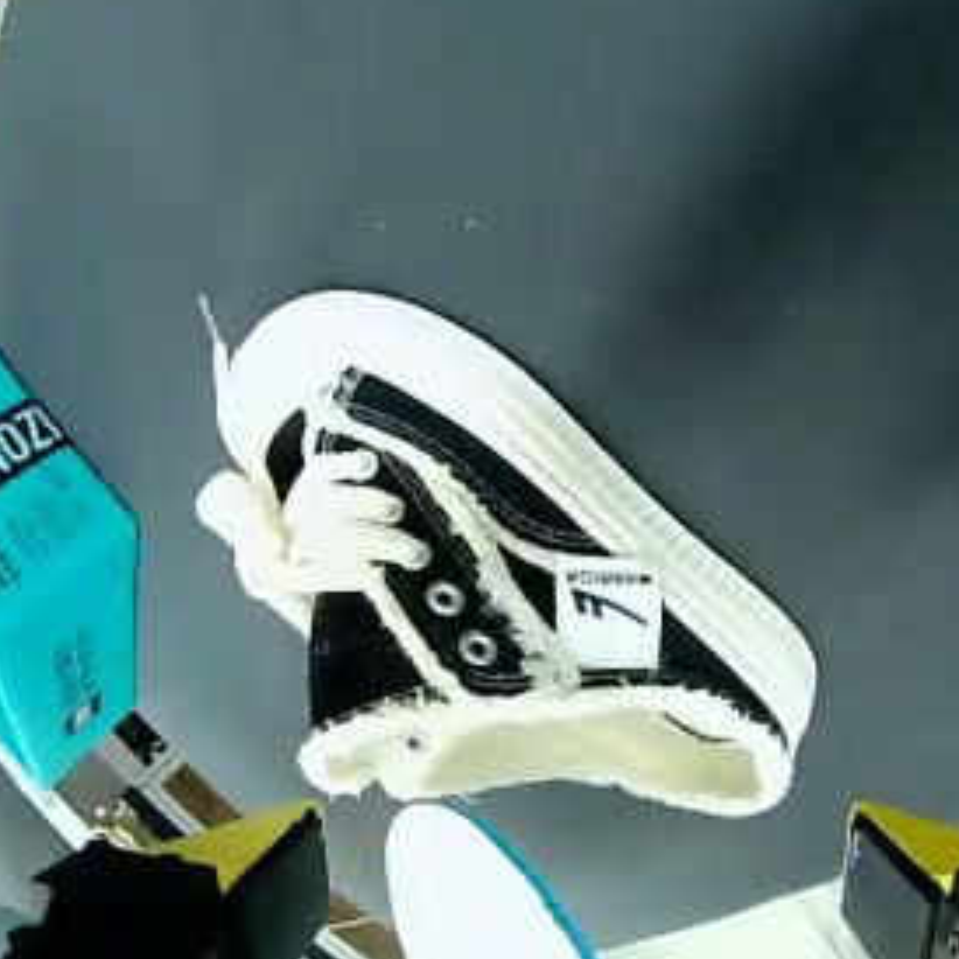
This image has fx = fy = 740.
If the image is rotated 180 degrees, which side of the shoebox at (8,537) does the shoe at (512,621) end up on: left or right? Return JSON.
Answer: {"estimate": "left"}
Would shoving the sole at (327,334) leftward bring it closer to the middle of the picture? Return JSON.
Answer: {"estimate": "no"}
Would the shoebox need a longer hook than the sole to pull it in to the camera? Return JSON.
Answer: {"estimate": "yes"}
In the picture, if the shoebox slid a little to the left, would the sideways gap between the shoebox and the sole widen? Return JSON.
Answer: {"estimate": "yes"}
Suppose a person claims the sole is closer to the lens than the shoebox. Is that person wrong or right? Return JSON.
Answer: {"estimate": "right"}
